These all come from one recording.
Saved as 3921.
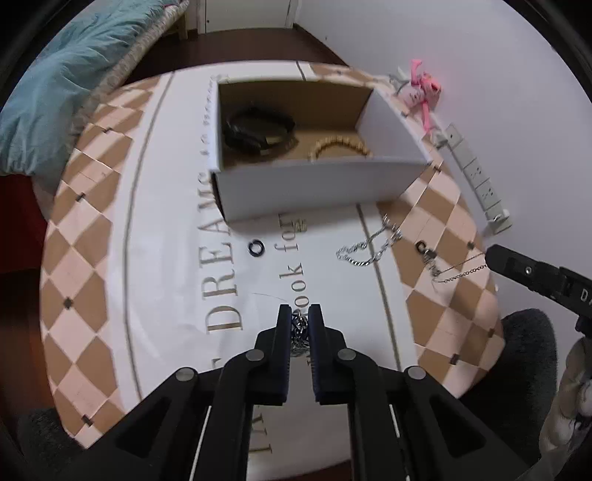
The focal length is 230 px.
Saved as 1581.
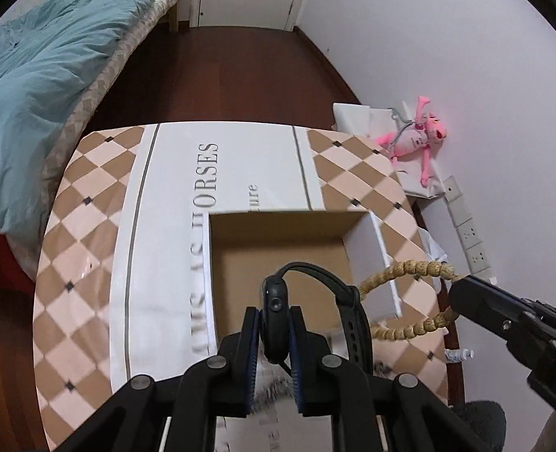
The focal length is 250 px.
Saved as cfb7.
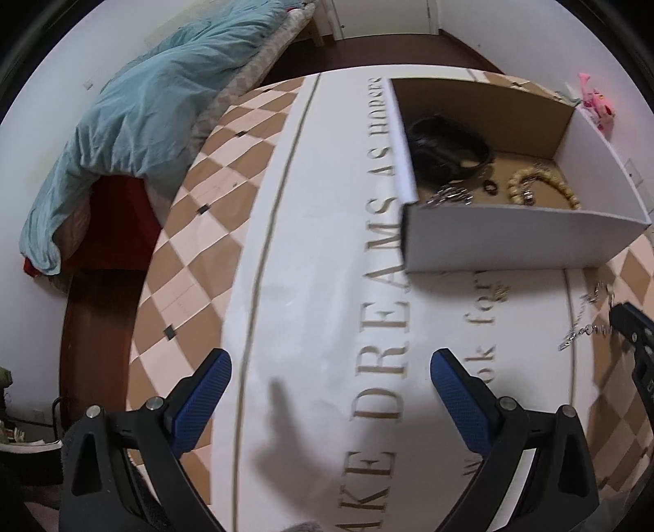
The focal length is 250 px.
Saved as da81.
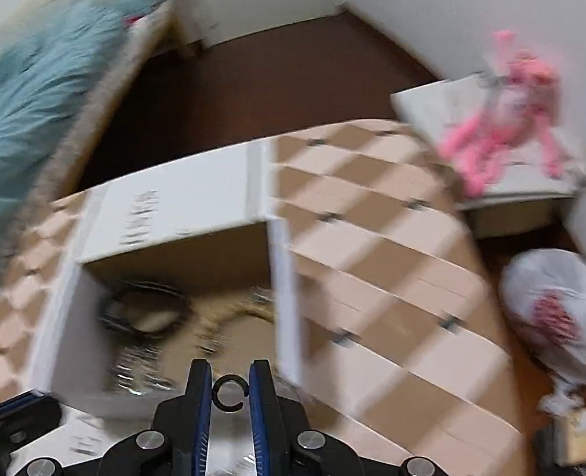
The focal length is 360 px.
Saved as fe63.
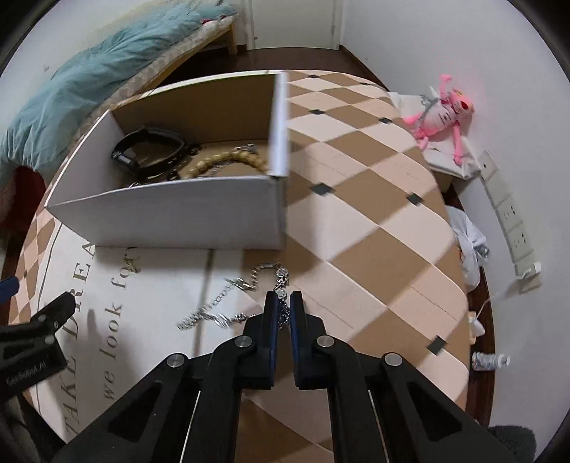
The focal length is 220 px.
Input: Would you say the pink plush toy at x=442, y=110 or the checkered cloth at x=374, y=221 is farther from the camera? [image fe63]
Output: My answer is the pink plush toy.
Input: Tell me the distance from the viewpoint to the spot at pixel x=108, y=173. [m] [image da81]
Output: Depth: 1.376 meters.
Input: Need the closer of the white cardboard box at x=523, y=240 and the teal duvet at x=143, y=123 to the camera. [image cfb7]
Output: The white cardboard box.
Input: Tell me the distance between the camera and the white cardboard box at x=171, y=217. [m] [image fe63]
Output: Estimated at 0.109 meters.
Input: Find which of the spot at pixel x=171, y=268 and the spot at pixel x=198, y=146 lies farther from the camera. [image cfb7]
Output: The spot at pixel x=198, y=146.
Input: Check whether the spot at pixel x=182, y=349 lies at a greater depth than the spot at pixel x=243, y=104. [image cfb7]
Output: no
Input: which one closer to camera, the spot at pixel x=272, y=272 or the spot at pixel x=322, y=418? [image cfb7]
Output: Should be the spot at pixel x=322, y=418.
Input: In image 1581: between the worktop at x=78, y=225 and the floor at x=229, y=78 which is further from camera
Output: The floor is farther.
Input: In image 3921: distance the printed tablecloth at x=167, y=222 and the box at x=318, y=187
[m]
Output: I get 0.137 meters.
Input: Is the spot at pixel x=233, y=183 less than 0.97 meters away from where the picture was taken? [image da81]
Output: yes
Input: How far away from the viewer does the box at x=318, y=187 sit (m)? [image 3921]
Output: Close to 0.172 meters.
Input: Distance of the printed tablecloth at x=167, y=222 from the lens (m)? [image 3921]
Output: Maybe 0.180 meters.
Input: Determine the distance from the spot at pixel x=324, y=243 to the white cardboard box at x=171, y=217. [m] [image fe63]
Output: The distance is about 0.098 meters.
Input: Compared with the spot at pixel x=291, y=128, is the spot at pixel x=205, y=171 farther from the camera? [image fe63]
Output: no
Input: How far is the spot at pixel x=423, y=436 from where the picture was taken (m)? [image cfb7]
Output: Looks like 0.115 meters.
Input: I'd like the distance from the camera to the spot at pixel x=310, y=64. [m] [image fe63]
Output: Its depth is about 1.317 meters.
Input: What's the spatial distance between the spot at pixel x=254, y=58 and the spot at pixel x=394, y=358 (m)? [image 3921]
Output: ~1.700 meters
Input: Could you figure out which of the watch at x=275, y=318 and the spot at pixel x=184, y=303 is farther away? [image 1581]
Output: The more distant is the spot at pixel x=184, y=303.
